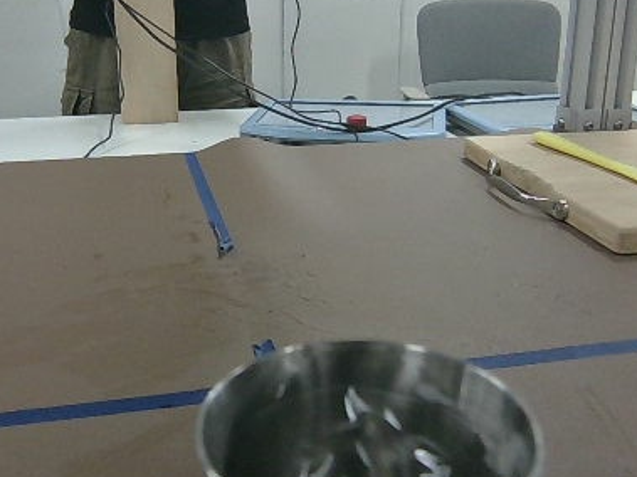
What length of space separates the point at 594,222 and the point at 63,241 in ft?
1.107

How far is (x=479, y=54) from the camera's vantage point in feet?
7.764

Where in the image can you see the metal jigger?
[370, 452]

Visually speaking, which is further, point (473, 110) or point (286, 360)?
point (473, 110)

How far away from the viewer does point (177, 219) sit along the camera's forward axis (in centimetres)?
54.0

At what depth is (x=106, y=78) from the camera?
5.177 ft

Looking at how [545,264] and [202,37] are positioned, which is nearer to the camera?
[545,264]

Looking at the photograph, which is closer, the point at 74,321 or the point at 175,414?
the point at 175,414

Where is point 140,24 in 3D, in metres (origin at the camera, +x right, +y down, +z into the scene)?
(-0.283, -0.340, 1.211)

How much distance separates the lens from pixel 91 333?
38.1 cm

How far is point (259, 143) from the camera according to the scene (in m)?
0.723

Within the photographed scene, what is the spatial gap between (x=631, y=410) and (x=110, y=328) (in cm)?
23.9

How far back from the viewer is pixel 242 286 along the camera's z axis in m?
0.437

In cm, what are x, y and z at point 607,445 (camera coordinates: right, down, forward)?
(10.9, 7.8, 30.8)

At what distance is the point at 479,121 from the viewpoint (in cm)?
117.5

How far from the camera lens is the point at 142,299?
16.48 inches

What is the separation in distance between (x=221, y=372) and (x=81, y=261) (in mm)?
159

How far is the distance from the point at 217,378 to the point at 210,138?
0.869 m
